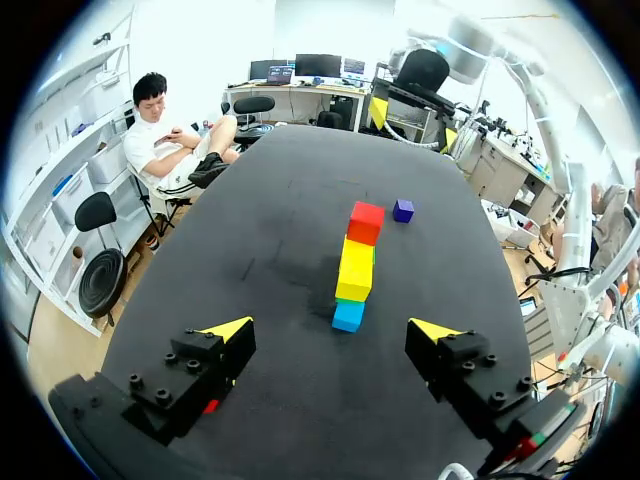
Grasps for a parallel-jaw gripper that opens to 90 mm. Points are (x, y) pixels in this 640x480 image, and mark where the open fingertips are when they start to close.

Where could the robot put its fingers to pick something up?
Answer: [[385, 213], [416, 215]]

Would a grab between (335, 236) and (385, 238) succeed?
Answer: Yes

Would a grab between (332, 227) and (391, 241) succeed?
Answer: Yes

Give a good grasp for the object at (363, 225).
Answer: [[331, 239], [386, 250]]

